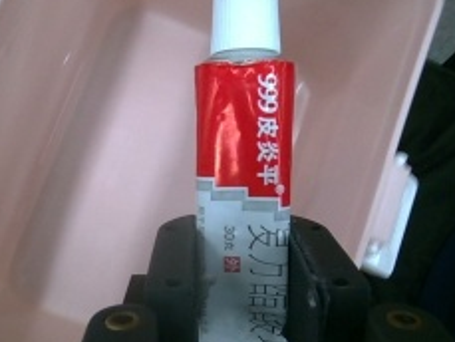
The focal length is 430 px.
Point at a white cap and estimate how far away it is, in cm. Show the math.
Position in the image: (247, 30)
Opposite edges: (213, 20), (277, 20)
Span in the image = 277 - 213 = 64 px
True span ≈ 1.4 cm
Depth = focal length × true span / span in the image = 430 × 1.4 / 64 = 9.4 cm
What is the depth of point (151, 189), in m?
0.278
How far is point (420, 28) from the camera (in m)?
0.178
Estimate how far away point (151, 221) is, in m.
0.277
